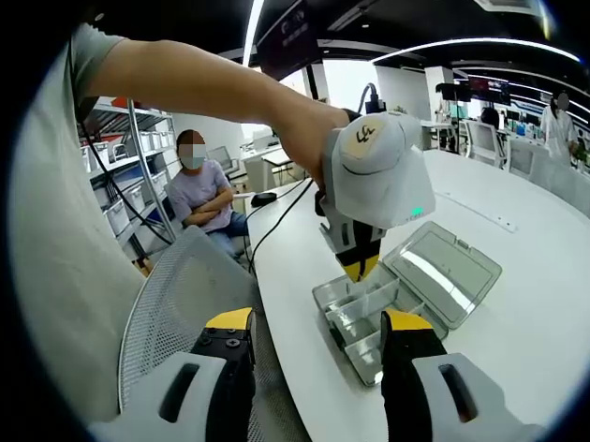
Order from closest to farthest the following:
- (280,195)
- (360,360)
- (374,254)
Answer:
1. (360,360)
2. (374,254)
3. (280,195)

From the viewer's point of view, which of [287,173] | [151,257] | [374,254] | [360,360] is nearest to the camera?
[360,360]

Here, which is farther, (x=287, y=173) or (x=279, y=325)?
(x=287, y=173)

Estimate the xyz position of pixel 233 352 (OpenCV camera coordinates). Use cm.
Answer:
(-2.7, 5.5, 6.7)

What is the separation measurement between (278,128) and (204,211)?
3.547 ft

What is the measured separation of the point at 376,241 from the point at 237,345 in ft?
0.601

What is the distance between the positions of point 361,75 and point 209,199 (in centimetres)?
449.8

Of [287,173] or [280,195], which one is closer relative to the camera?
[280,195]

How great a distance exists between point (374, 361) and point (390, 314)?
4.83 inches

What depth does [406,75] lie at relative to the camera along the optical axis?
11.435ft

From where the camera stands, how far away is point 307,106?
0.157 m

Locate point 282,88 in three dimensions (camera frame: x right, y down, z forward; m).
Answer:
(-0.014, -0.123, 0.154)

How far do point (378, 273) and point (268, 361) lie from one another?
0.219 metres

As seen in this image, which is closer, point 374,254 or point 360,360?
point 360,360

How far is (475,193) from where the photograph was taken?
1.488ft

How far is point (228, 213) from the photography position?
122.3cm

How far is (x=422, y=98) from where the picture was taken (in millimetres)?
3766

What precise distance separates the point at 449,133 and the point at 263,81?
4.285m

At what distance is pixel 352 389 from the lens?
0.164 m

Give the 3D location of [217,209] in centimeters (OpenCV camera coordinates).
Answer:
(-47.6, -7.2, 115.1)

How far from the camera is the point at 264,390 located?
19.1 centimetres

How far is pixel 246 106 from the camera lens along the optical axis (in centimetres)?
15.4

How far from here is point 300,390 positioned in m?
0.178
